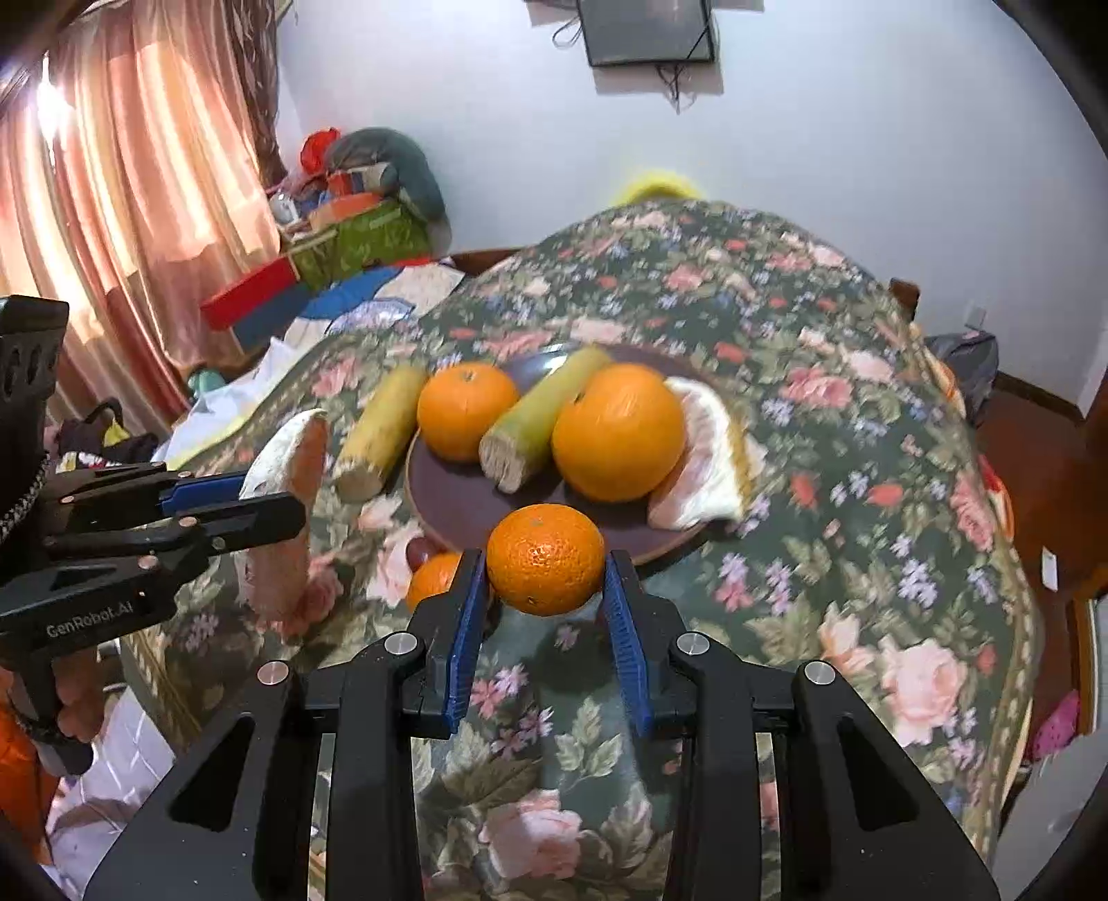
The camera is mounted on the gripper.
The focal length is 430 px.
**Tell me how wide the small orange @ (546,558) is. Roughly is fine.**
about 3cm

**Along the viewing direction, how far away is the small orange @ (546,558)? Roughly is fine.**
about 11cm

